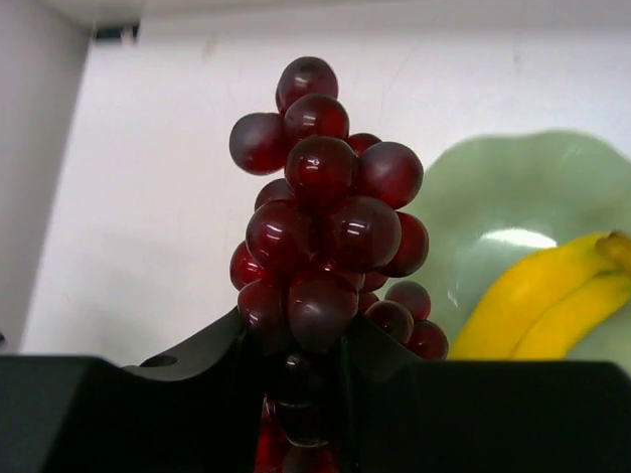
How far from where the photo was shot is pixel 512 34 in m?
0.351

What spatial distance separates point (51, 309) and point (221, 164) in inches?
15.60

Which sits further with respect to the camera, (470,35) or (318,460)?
(470,35)

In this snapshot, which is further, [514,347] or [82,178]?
[82,178]

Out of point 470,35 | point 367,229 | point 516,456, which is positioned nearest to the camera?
point 516,456

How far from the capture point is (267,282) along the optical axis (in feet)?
0.368

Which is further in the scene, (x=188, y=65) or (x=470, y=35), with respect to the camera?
(x=188, y=65)

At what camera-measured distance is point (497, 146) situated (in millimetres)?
301

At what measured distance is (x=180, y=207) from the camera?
1.702 ft

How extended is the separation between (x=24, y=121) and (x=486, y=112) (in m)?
0.699

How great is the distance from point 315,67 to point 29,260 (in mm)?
748

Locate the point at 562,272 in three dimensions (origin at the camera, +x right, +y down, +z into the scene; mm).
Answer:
(168, 24, 265)

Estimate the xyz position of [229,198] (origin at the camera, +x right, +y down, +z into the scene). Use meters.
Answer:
(-0.104, -0.046, 0.481)

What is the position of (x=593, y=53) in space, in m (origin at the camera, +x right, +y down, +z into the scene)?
(0.228, -0.150, 0.321)

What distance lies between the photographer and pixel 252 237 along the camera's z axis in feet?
0.355

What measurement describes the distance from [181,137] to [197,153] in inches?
1.60

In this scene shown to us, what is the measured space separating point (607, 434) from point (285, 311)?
0.083 m

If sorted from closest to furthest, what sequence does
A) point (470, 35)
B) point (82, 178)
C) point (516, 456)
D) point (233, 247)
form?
point (516, 456) → point (470, 35) → point (233, 247) → point (82, 178)

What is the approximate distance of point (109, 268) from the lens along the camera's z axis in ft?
1.885

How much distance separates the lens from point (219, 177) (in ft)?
1.616

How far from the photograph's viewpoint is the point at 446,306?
0.350 metres

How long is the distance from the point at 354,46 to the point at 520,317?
1.043ft

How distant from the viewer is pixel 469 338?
299mm
